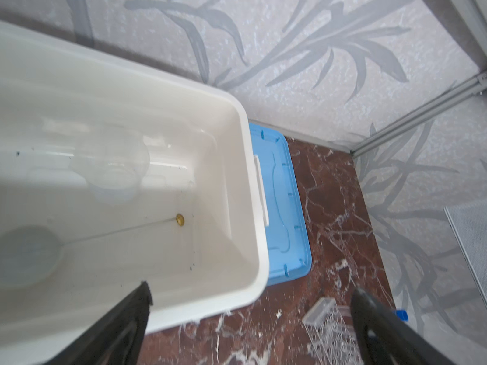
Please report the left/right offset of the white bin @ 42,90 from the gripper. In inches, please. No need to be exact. Estimate: 9 inches to the left.
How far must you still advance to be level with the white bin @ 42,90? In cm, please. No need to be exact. It's 18 centimeters.
